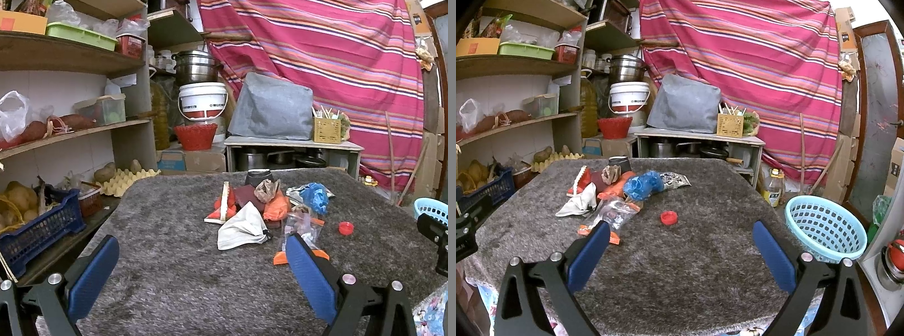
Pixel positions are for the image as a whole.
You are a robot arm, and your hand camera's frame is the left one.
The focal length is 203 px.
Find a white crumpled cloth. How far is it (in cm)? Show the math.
Position in the image: (242, 228)
Edge pixels: (218, 229), (263, 221)
Span in pixels = sqrt((263 - 218)^2 + (229 - 221)^2) = 46 px
Real span: about 8.0 cm
Depth = focal length * real span / span in pixels = 203 * 8.0 / 46 = 35.3 cm
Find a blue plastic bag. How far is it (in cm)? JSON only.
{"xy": [316, 198], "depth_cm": 30.3}
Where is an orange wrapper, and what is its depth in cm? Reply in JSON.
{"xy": [276, 209], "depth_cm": 37.2}
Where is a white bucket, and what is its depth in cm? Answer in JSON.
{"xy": [203, 101], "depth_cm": 113.1}
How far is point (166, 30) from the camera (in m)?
0.964
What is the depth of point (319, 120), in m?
0.885
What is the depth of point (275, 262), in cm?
26.1
